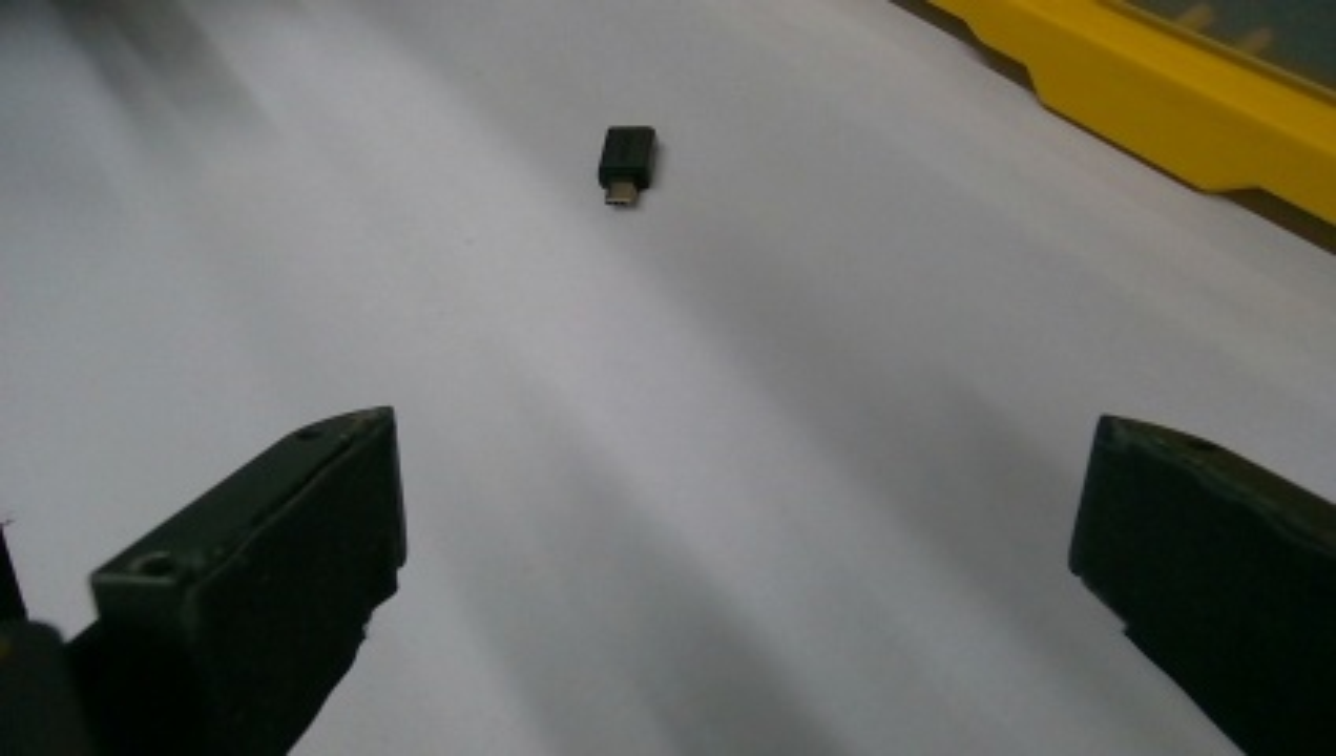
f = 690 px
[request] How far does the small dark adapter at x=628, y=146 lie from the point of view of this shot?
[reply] 19 centimetres
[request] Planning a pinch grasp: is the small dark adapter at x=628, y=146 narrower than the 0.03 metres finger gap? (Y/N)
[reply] Y
